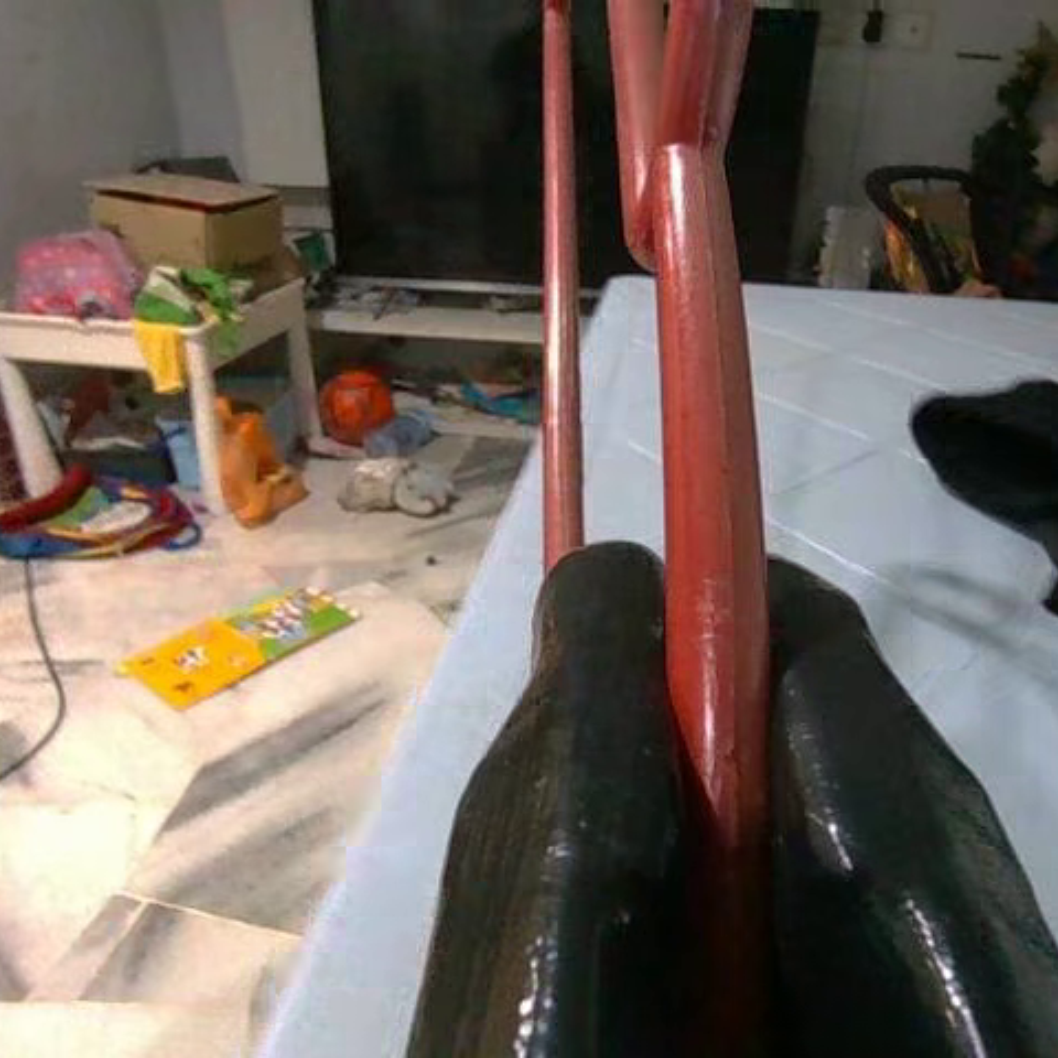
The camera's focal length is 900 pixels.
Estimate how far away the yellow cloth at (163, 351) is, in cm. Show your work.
Physical span ≈ 12.3 cm
Edges: (153, 323), (178, 389)
Span in pixels = sqrt((178 - 153)^2 + (389 - 323)^2) = 71 px
Depth = focal length * physical span / span in pixels = 900 * 12.3 / 71 = 155.9 cm
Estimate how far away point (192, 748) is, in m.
1.23
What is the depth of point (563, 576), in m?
0.09
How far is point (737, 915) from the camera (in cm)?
6.3
